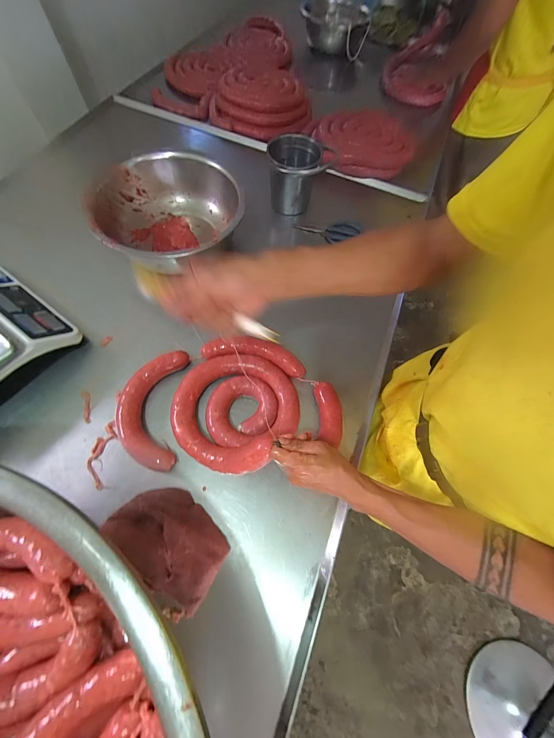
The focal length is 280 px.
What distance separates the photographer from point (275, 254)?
1.099 ft

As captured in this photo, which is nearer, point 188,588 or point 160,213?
point 188,588

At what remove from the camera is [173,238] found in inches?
26.89

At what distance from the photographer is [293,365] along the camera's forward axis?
22.05 inches

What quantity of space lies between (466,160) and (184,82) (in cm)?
111.9

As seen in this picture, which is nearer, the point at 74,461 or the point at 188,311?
the point at 188,311

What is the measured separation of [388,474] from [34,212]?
125.2cm

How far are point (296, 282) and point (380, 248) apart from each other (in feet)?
0.36

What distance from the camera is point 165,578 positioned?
417mm

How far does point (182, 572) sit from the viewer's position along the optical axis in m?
0.42

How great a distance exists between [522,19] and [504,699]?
7.015ft

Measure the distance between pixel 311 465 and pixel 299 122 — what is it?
3.650 feet

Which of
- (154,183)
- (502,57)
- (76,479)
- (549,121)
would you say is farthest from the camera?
(502,57)

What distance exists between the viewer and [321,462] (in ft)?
1.28

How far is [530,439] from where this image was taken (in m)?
0.23

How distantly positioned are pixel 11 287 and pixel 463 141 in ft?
5.25

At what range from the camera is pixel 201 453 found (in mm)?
481

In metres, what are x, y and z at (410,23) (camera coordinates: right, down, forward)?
(0.632, -1.640, 1.334)

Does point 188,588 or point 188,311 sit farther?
point 188,588

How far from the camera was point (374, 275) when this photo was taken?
0.36 meters

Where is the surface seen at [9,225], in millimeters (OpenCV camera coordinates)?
(-820, -440, 863)

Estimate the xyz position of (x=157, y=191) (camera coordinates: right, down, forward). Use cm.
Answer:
(-30.6, -45.4, 71.8)

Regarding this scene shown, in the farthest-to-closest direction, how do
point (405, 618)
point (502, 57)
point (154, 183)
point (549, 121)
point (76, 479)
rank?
point (405, 618), point (502, 57), point (154, 183), point (76, 479), point (549, 121)
